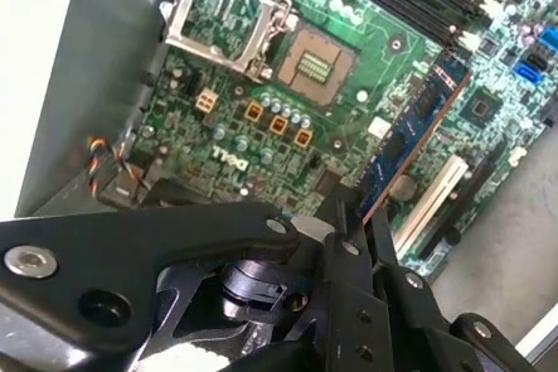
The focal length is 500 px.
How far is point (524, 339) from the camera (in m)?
0.244
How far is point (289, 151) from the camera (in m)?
0.351
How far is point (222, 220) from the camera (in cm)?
10.6
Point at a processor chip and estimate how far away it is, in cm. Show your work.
Location: (316, 66)
Opposite edges: (301, 95), (330, 39)
Size in pixels = sqrt((330 - 301)**2 + (95 - 39)**2) = 63 px
Physical size ~ 3.9 cm
Depth = focal length * physical size / size in pixels = 500 * 3.9 / 63 = 31.0 cm
